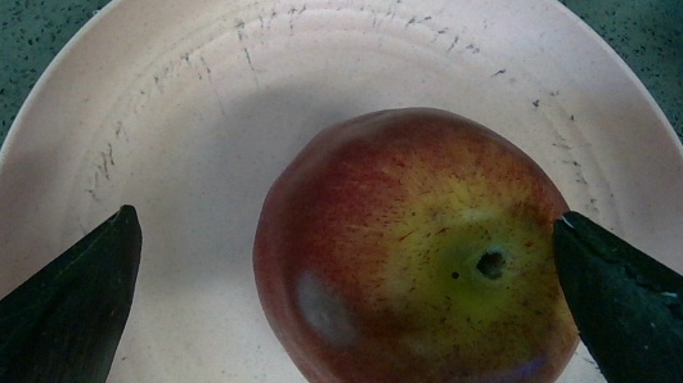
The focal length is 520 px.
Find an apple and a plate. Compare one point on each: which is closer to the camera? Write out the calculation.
Apple: at (412, 297), depth ≈ 9.6 cm
Plate: at (171, 111), depth ≈ 17.6 cm
Compare the depths: 9.6 < 17.6
Closer: apple
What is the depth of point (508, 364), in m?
0.095
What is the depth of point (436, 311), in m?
0.096
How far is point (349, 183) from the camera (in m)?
0.108
